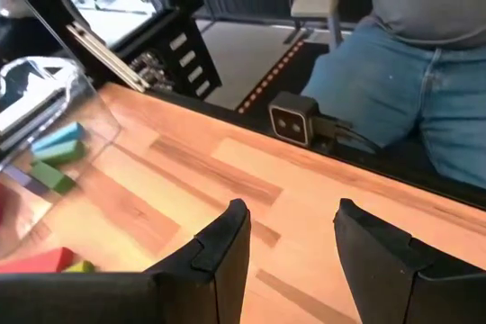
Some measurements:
How far must you still advance to be level with the green block at 67,152? ~28.0 centimeters
How should I move, left or right, to get my gripper in line with the green block at 67,152? left
